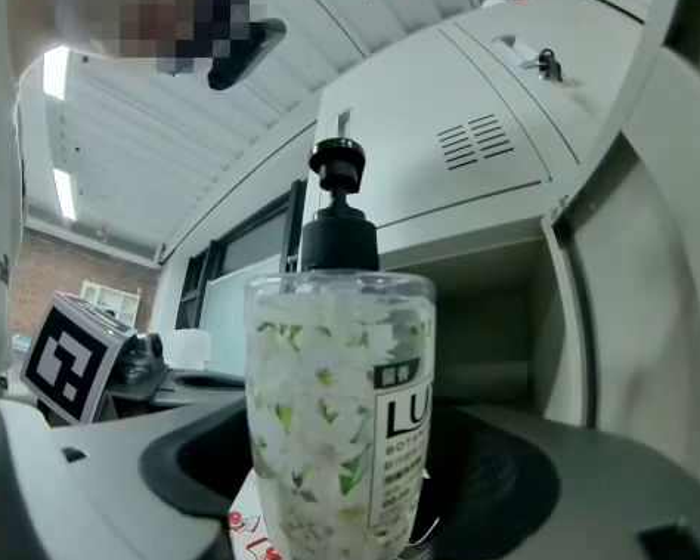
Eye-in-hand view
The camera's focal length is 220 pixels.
the pump bottle at 340,414 to the surface at 442,194 straight line ... 0.20 metres
measured depth of the pump bottle at 340,414 ... 0.06 metres
3D distance between the surface at 170,260 and the surface at 467,306 ... 3.96 metres
foreground pick, the surface at 386,285 vs the surface at 170,260 ... the surface at 386,285
